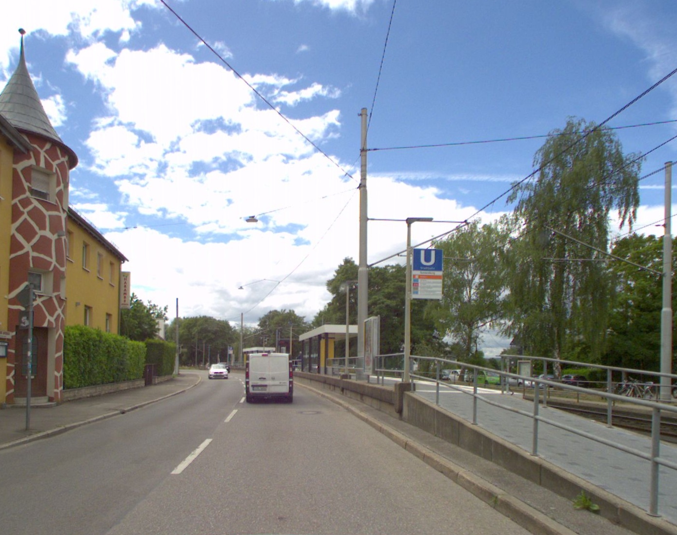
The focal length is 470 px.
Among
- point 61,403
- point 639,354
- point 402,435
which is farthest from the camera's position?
point 639,354

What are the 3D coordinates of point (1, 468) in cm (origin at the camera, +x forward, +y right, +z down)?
(585, -491, 283)

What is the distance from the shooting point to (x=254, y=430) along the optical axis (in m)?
10.0

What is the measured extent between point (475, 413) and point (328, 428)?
13.1 ft

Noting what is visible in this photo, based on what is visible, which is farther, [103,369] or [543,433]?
[103,369]

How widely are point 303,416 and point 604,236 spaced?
820 inches

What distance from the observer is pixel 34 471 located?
567cm

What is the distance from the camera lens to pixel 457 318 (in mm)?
42246

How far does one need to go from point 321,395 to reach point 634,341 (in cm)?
3059

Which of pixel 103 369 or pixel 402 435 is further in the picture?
pixel 103 369

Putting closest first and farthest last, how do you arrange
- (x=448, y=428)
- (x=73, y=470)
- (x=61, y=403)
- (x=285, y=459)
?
(x=73, y=470), (x=285, y=459), (x=448, y=428), (x=61, y=403)

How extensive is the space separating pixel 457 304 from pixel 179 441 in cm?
3640

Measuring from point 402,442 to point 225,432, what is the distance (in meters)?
3.77

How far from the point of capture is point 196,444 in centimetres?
813

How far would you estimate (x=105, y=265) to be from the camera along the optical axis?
27.2 meters

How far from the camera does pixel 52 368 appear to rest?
13498 mm

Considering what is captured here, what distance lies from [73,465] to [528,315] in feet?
89.5

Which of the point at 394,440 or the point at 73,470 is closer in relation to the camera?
the point at 73,470

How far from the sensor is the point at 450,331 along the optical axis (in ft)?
134

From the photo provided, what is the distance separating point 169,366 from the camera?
33.7m

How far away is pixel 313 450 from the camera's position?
777 centimetres

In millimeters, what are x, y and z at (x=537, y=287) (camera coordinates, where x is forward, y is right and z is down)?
(27897, 10467, 1263)

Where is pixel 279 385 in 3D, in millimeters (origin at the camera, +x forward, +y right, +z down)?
(16995, -2194, 4283)
